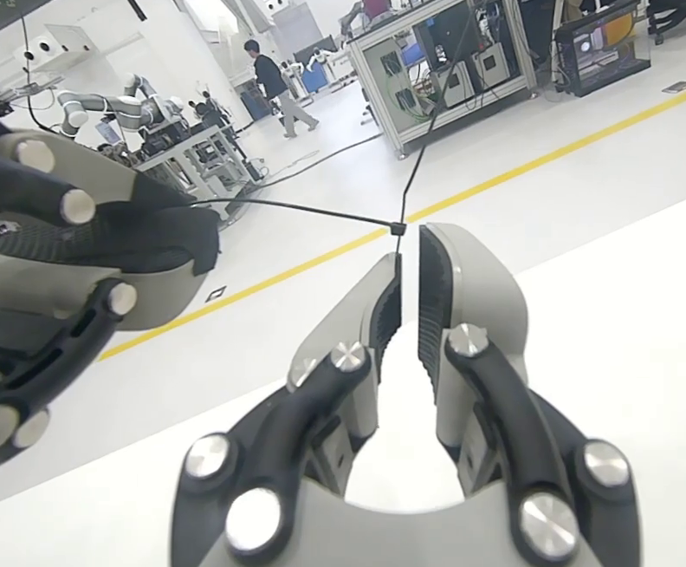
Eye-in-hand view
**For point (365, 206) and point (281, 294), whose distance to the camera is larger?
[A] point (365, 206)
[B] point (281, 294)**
A

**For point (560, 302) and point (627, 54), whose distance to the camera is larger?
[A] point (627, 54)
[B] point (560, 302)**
A

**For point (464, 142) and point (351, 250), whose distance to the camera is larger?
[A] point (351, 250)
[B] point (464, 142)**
B

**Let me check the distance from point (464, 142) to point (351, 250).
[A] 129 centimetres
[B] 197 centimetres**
A

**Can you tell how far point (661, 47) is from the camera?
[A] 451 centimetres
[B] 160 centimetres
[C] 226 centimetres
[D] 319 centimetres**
C

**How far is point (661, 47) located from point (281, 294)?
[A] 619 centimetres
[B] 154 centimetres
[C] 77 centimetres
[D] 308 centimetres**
D

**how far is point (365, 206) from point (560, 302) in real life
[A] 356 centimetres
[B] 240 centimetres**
B

